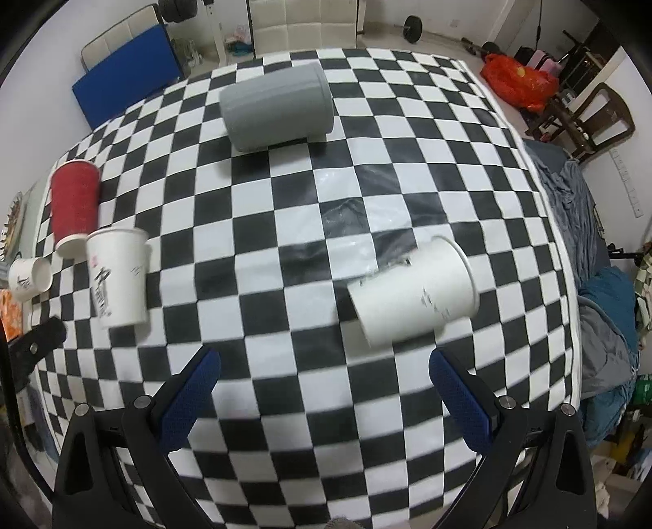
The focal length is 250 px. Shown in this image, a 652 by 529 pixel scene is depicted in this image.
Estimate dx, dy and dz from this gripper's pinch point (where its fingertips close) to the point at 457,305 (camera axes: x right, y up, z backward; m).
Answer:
(0.096, 0.014, -0.036)

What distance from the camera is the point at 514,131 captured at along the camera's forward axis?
27.6cm

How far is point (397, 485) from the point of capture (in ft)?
0.624

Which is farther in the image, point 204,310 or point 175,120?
point 175,120

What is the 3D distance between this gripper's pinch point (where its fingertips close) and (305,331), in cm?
9.3

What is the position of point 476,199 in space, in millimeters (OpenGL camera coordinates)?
(183, 90, -250)

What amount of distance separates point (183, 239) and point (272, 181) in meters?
0.111

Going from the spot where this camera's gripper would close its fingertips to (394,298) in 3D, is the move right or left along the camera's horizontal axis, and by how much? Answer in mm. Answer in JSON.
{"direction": "right", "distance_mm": 48}

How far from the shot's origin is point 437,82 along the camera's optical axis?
28.9 centimetres

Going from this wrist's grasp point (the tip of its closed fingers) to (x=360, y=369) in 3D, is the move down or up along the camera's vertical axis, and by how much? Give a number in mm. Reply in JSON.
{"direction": "down", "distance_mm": 49}

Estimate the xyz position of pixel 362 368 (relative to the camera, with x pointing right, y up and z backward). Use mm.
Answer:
(36, -85, -215)

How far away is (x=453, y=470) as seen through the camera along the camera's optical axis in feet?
0.632

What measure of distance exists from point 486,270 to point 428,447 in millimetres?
200

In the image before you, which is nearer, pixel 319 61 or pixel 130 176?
pixel 130 176

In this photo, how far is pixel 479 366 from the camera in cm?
21.6

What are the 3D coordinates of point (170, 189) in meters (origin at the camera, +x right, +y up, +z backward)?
(-0.178, 0.101, -0.242)

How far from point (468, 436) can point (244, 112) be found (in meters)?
0.268

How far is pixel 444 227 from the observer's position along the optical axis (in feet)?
0.794

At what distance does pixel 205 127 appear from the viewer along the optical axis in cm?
25.9

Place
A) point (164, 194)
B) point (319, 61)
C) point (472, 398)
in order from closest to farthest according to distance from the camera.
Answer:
1. point (472, 398)
2. point (164, 194)
3. point (319, 61)

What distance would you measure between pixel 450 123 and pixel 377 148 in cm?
13.2

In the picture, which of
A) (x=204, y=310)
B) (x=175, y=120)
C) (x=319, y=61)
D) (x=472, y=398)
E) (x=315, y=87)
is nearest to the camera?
(x=472, y=398)

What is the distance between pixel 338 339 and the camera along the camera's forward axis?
0.219m

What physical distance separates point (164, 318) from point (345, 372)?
18.7 cm

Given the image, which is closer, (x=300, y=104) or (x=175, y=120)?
(x=300, y=104)

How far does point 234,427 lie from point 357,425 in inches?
4.61

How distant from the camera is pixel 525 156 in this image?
10.64 inches
